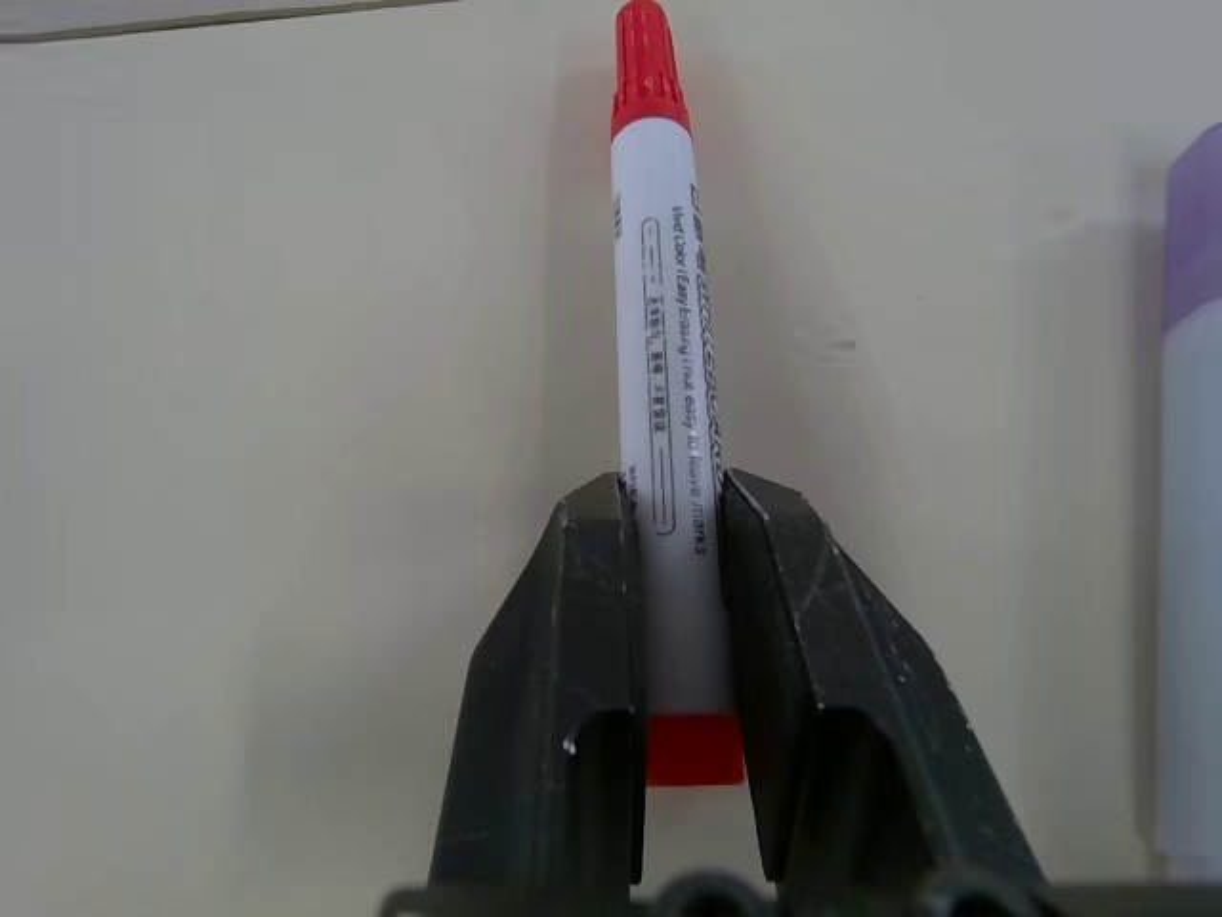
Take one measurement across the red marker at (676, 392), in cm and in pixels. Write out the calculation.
Actual span: about 1.2 cm
Edges: (619, 396), (715, 390)
Apparent span = sqrt((715 - 619)^2 + (396 - 390)^2) = 96 px
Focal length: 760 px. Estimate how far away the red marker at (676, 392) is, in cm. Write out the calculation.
Depth = focal length * actual span / apparent span = 760 * 1.2 / 96 = 9.5 cm
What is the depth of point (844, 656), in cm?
6.3
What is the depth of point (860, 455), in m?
0.108
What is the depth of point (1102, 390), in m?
0.112
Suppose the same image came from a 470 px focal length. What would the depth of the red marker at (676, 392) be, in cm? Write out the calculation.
Depth = focal length * actual span / apparent span = 470 * 1.2 / 96 = 5.9 cm
